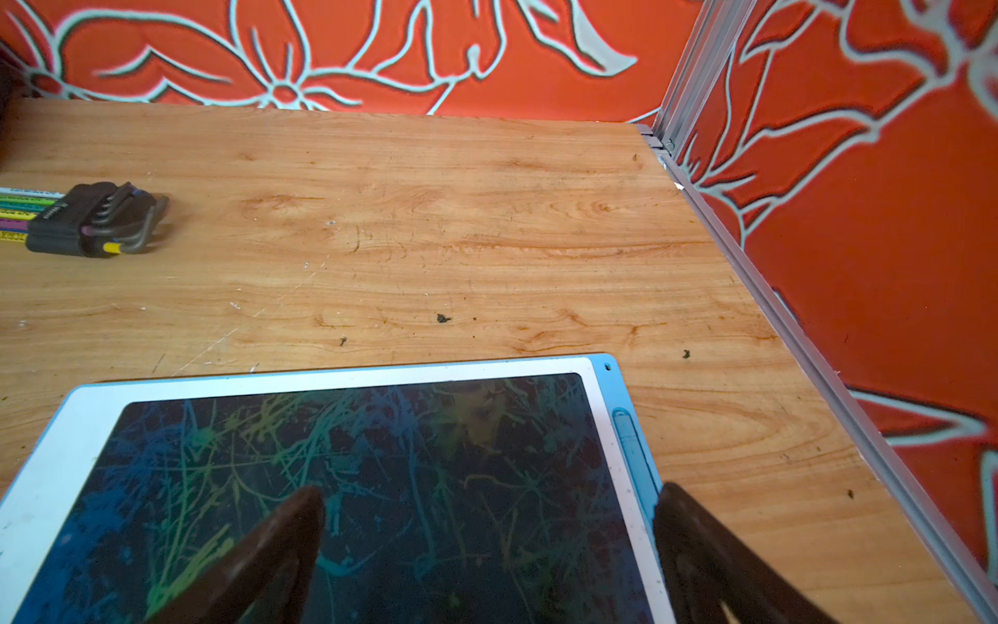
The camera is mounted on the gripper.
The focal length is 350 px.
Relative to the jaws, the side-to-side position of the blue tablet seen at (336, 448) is 7 centimetres left.
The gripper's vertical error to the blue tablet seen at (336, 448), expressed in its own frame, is 4 centimetres down.
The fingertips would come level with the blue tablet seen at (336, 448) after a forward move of 6 centimetres.
